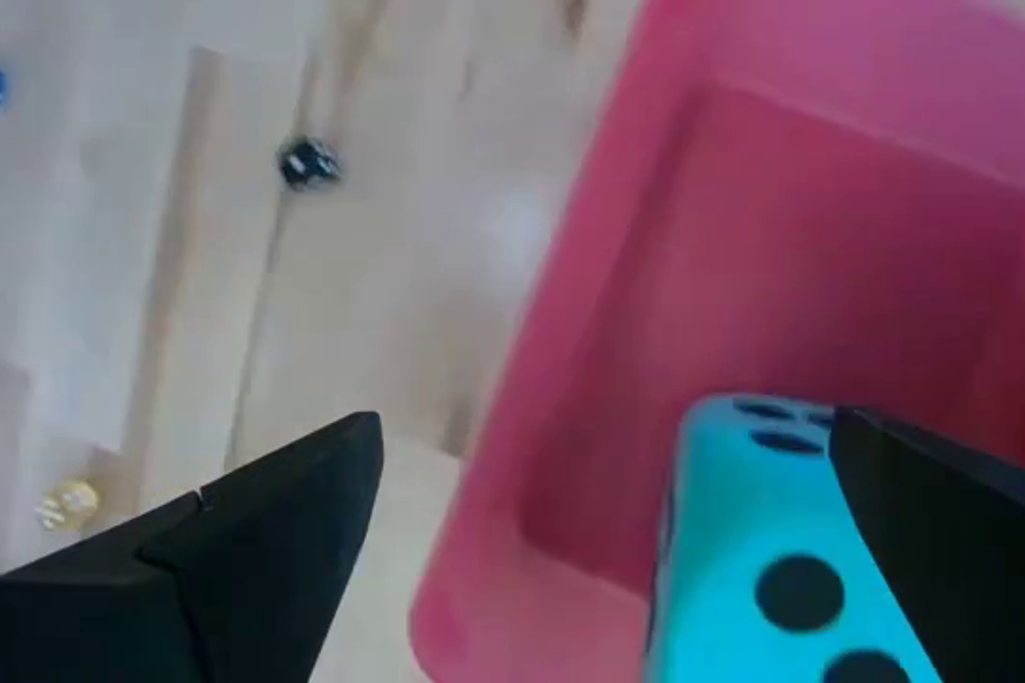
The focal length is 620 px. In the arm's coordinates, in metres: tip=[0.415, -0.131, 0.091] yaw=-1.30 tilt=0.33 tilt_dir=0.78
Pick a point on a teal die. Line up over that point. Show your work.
Teal die: pixel (775, 551)
Where the gripper would land: (643, 375)
Gap right in the picture ≈ 0.030 m
Gap up in the picture ≈ -0.024 m
Picture right, in the arm's axes = (cos(yaw), sin(yaw)) = (cos(-1.30), sin(-1.30)) = (0.267, -0.964)
Picture up, in the arm's axes = (-sin(yaw), cos(yaw)) = (0.964, 0.267)
Move = gap right * picture right + gap up * picture up = 0.030 * (0.267, -0.964) + (-0.024) * (0.964, 0.267) = (-0.015, -0.035) m
Target = tip + move = (0.415, -0.131) + (-0.015, -0.035) = (0.400, -0.166) m
Distance to move = sqrt((-0.015)^2 + (-0.035)^2) = 0.038 m
Lined up before the move (within 0.02 m)? 0.038 >= 0.02, so no
